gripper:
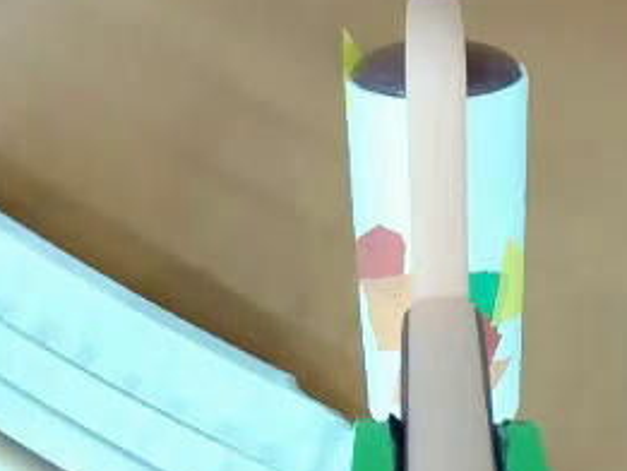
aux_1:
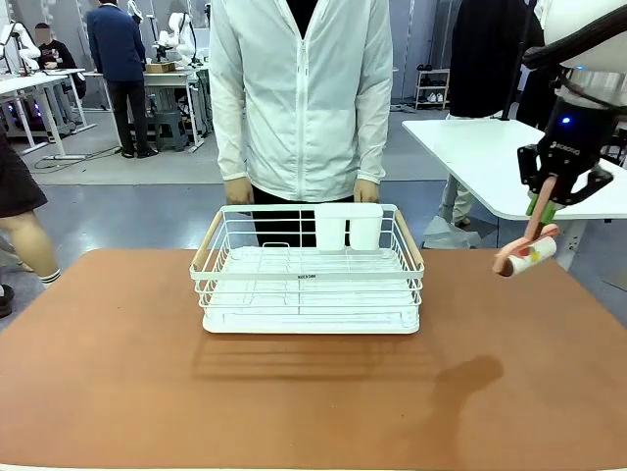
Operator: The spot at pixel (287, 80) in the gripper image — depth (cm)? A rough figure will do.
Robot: around 39 centimeters
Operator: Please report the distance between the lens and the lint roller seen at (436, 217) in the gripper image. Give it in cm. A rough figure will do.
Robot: around 16 centimeters
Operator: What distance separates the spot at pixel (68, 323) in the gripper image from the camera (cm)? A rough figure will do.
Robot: around 46 centimeters
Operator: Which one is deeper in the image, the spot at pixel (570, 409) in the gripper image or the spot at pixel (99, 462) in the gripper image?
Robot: the spot at pixel (99, 462) in the gripper image
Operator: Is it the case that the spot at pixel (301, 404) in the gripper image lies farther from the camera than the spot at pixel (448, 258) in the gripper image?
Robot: yes
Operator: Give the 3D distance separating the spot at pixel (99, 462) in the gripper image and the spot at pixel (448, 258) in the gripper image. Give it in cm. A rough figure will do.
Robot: around 39 centimeters
